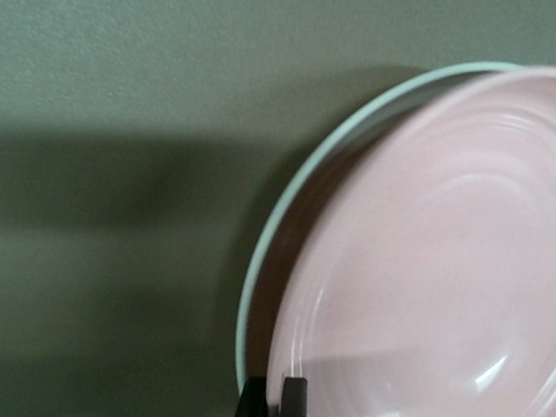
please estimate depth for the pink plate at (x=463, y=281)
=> About 184 millimeters from the camera.
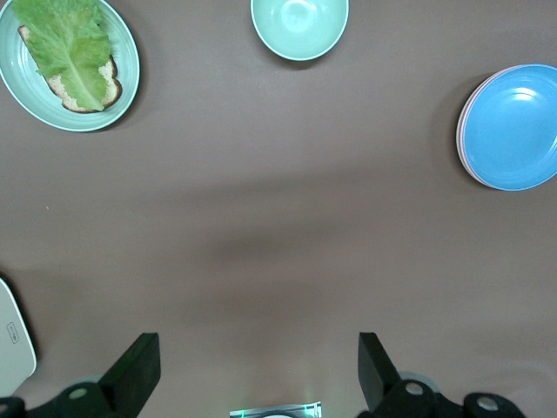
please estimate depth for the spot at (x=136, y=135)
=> About 544 millimeters from the camera.
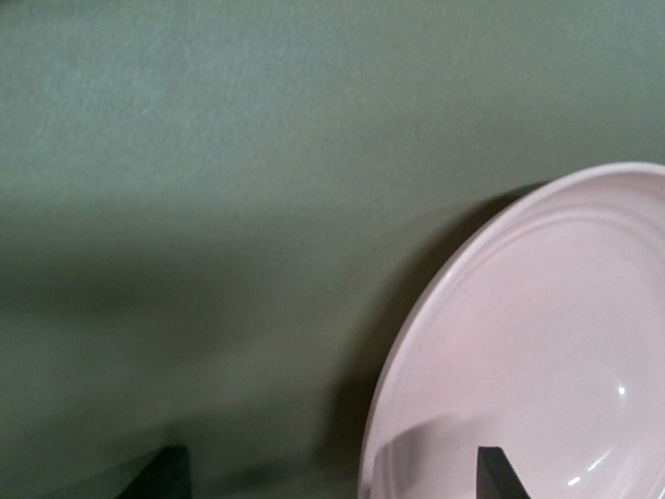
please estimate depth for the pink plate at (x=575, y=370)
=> About 187 millimeters from the camera.
